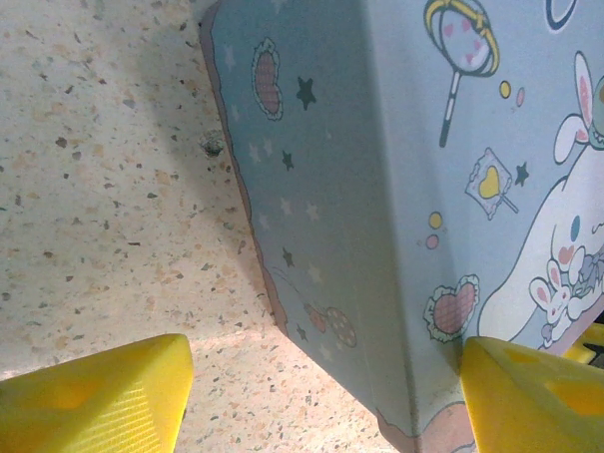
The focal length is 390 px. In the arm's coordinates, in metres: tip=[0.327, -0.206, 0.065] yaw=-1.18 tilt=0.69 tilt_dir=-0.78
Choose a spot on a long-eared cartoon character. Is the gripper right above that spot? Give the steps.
Long-eared cartoon character: pixel (582, 238)
Going straight down, the gripper lands at: (231, 283)
Error right in the image ≈ 0.078 m
Error up in the image ≈ 0.021 m
Image right, in the arm's axes = (cos(yaw), sin(yaw)) = (cos(-1.18), sin(-1.18)) = (0.381, -0.925)
Image up, in the arm's axes = (-sin(yaw), cos(yaw)) = (0.925, 0.381)
Move = error right × image right + error up × image up = 0.078 × (0.381, -0.925) + 0.021 × (0.925, 0.381) = (0.049, -0.064) m
Goal = tip + move = (0.327, -0.206) + (0.049, -0.064) = (0.376, -0.270) m
Length of the move = √(0.049² + (-0.064)²) = 0.081 m
Lined up (within 0.02 m)? 0.081 ≥ 0.02, so no
